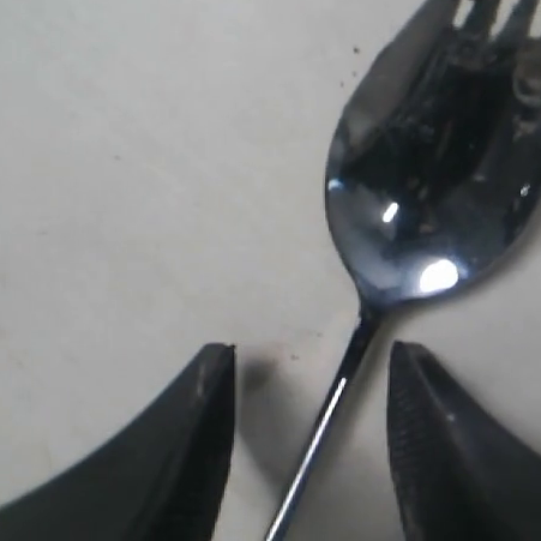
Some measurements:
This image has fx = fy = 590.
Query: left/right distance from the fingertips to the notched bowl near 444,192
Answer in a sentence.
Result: Seen from the wrist camera, the notched bowl near 444,192 is offset from the fingertips by 0.023 meters to the right.
